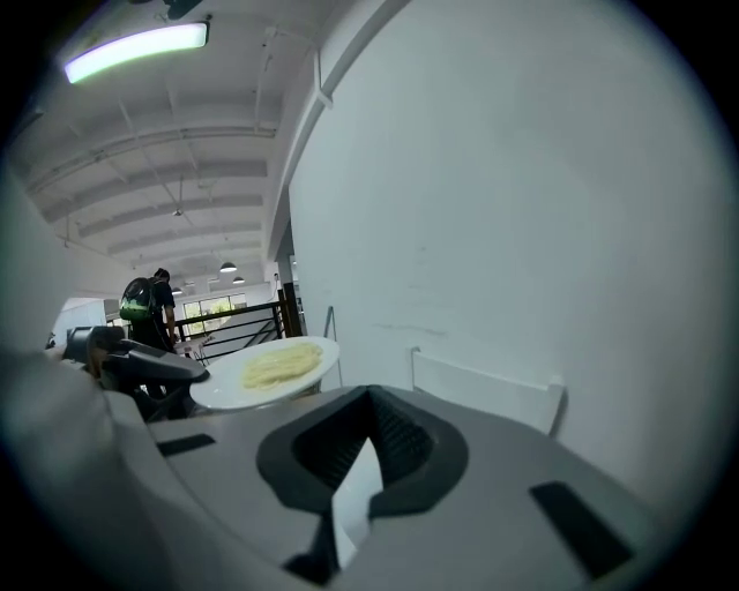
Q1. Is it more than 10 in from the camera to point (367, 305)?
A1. yes

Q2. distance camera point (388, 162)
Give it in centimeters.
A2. 41.7 cm

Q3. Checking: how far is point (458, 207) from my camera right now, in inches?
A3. 11.7 in

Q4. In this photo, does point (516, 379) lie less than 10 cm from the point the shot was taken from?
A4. no

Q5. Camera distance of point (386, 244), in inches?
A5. 19.3 in

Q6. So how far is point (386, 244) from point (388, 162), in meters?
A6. 0.237 m

